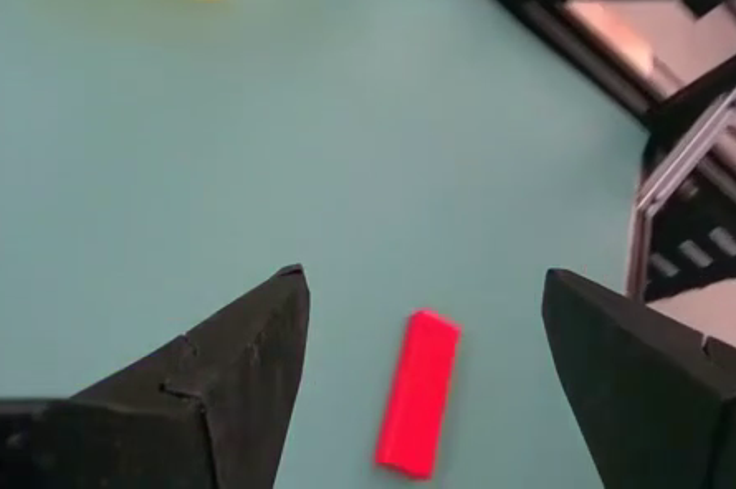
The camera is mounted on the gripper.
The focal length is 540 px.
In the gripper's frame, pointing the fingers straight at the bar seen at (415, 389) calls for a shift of 1.0cm to the right and 15.0cm down.
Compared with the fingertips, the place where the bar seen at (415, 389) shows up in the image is lower.
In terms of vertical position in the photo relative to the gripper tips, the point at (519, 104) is further up.
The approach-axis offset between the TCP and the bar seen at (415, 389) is 15.1cm.
